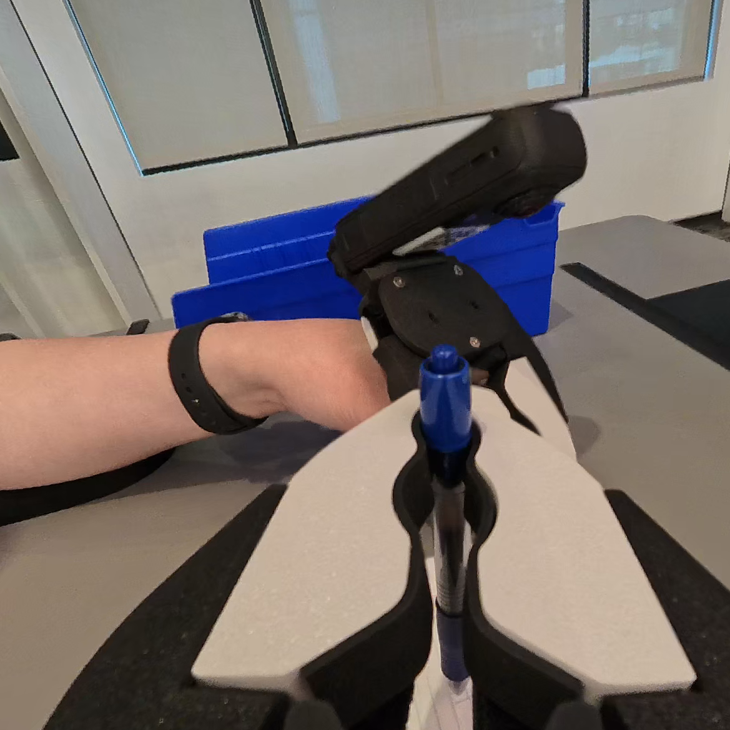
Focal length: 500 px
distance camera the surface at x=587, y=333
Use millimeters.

About 405 mm.

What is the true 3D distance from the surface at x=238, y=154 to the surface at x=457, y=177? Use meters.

About 2.746 m.

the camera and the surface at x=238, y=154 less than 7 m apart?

Yes.

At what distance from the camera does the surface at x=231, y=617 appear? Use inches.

About 2.7 in.

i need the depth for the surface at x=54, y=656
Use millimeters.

About 239 mm.

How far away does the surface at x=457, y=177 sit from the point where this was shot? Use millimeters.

About 191 mm.

